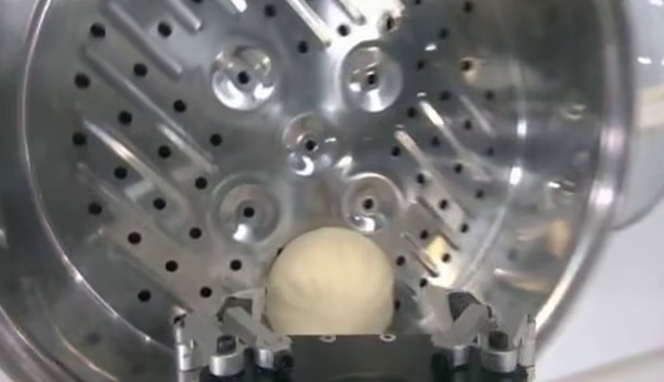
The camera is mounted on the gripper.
real distance the point at [172, 294] to the point at [296, 124] (m)	0.117
3D distance between the point at [187, 163] and the point at [449, 31] (m)	0.169
the point at [296, 124] depth value (m)	0.231
the point at [172, 294] distance from viewpoint (m)	0.226
estimated 3D distance, the point at [51, 221] to the point at [166, 113] (m)	0.077
